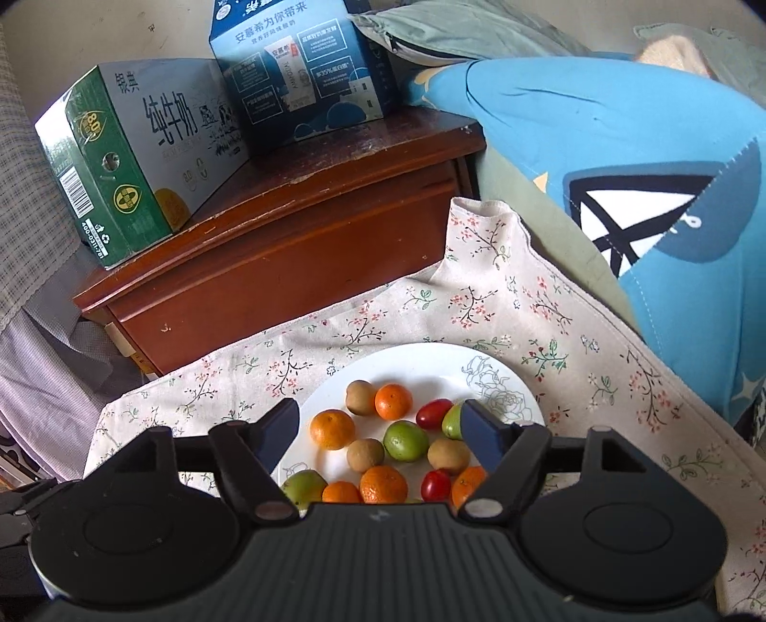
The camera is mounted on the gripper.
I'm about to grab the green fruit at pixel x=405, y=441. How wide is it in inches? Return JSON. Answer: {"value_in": 1.3}
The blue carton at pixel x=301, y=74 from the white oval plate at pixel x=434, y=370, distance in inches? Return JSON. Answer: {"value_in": 17.6}
